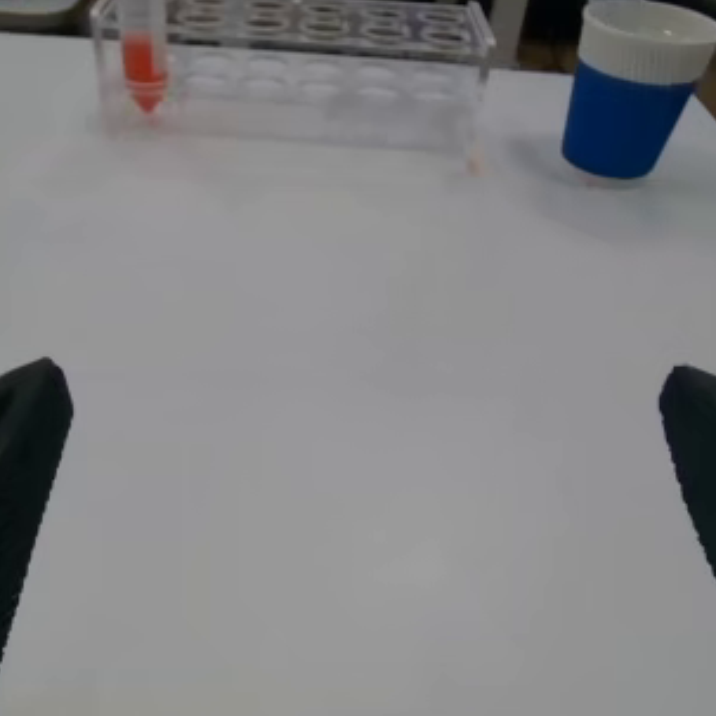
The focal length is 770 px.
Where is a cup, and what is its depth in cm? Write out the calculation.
Position in the image: (648, 46)
Endpoints: (575, 80), (687, 98)
Apparent size = sqrt((687 - 575)^2 + (98 - 80)^2) = 113 px
Actual size ≈ 6.4 cm
Distance = focal length * actual size / apparent size = 770 * 6.4 / 113 = 43.6 cm
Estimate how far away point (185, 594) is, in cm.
25.9
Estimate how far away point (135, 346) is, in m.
0.35
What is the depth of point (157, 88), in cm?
49.2
